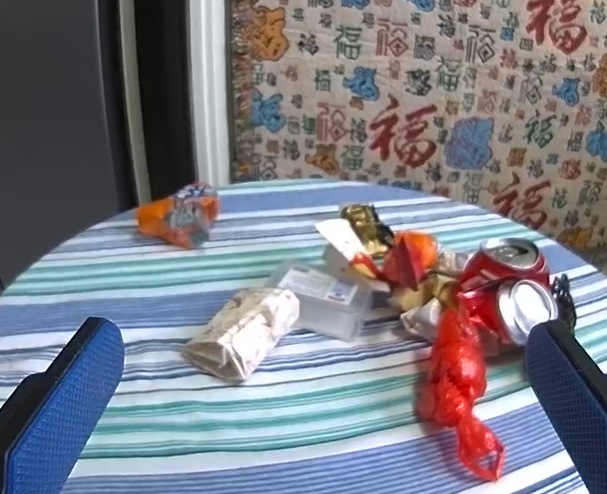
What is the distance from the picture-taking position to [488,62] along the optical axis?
673 millimetres

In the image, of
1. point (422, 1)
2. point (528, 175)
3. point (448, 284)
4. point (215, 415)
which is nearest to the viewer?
point (215, 415)

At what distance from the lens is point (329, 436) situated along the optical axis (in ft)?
1.016

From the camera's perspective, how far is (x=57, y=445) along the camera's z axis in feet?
0.266

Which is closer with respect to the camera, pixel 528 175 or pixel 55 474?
pixel 55 474

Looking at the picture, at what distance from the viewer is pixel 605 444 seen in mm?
71

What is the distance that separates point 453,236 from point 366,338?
0.659ft

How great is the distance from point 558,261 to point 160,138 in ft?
2.022

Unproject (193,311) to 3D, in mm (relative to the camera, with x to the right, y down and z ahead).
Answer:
(-97, 58, 415)

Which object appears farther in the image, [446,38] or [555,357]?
[446,38]

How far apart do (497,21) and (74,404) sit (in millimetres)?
744

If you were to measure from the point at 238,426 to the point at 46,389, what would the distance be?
25.0cm

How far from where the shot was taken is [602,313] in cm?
39.8

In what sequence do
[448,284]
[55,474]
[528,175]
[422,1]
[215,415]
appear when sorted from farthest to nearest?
[528,175] → [422,1] → [448,284] → [215,415] → [55,474]

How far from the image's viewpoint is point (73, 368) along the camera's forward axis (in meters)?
0.092

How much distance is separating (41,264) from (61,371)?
43.2cm

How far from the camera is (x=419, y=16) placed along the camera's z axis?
65.0 cm

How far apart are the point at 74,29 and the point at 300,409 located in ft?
2.255

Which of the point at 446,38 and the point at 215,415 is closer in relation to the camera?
the point at 215,415

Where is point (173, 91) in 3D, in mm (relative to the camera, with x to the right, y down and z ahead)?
(-203, -235, 698)

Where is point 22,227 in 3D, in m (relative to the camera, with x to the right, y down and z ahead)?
(-0.608, -0.025, 0.917)

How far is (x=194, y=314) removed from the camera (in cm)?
41.3

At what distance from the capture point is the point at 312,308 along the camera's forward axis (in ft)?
1.315
